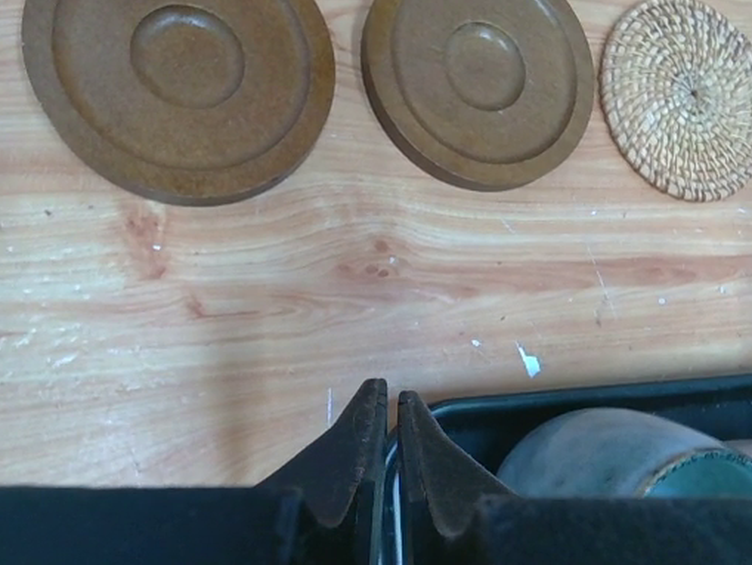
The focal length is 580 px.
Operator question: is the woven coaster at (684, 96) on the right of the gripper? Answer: Yes
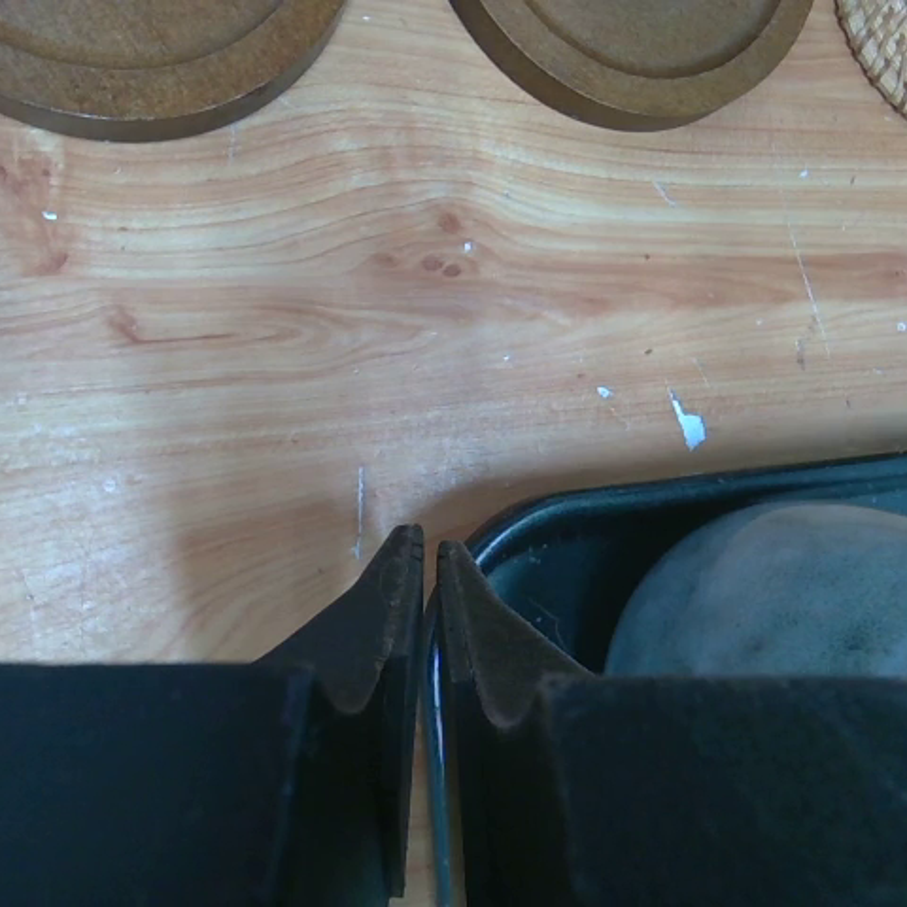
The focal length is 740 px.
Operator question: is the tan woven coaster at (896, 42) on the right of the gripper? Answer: Yes
